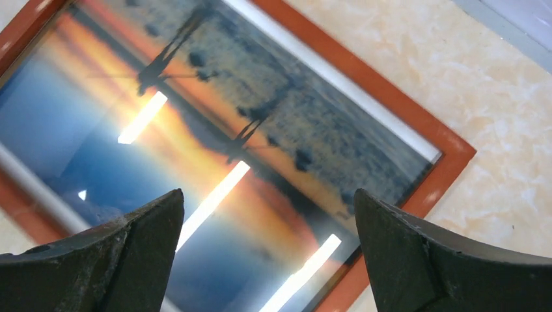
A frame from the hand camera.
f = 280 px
As far as I can tell, the spot at pixel x=290, y=34 is 11.2 inches from the camera.
The distance between the lens and the spot at pixel x=140, y=151 is 11.2 inches.
The spot at pixel x=470, y=193 lies at roughly 10.4 inches from the camera.
The Euclidean distance from the spot at pixel x=290, y=34 to the spot at pixel x=442, y=134 measures 7.0 inches.
The camera sees the spot at pixel x=96, y=179 at a depth of 11.2 inches.
The spot at pixel x=120, y=257 sits 3.4 inches from the camera.
The distance between the lens and the spot at pixel x=360, y=286 is 10.3 inches.
